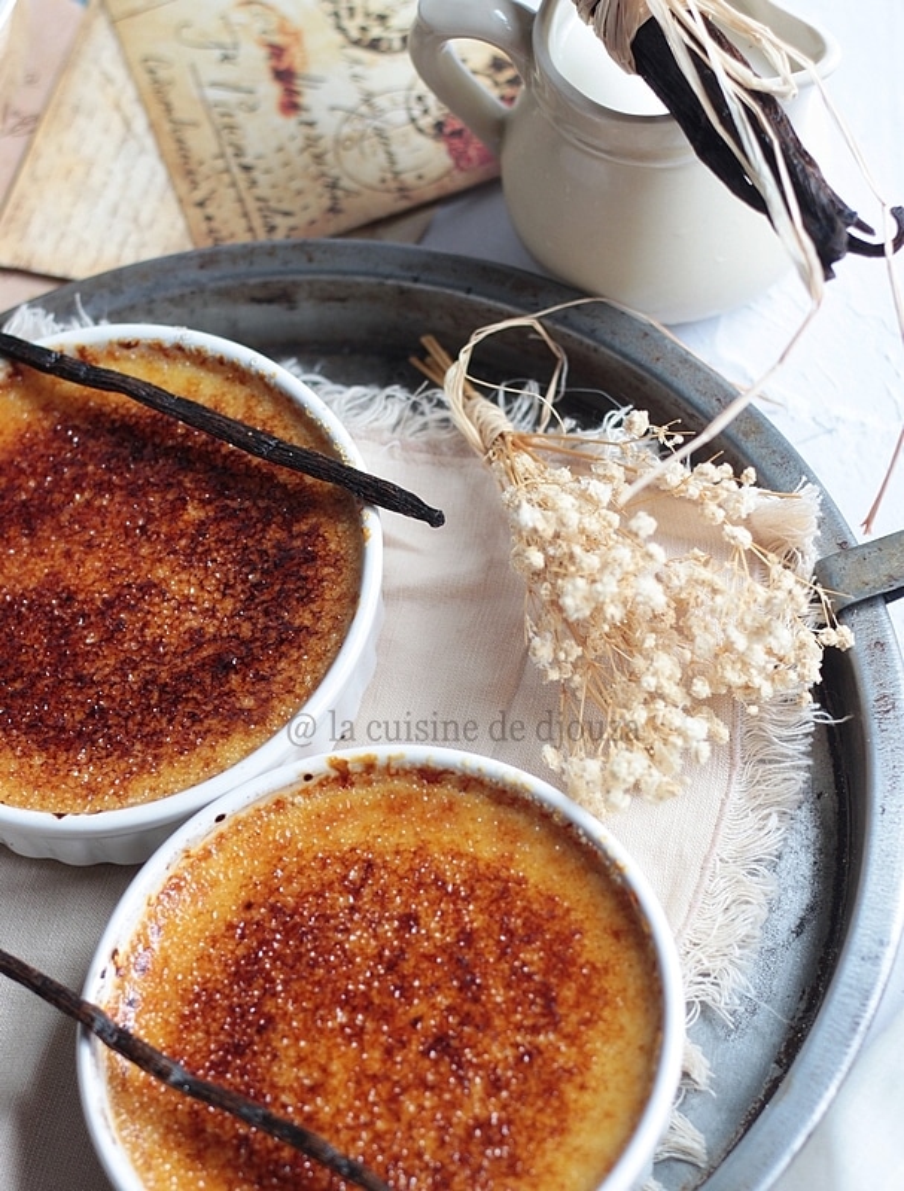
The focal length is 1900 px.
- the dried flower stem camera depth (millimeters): 399
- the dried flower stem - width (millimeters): 67
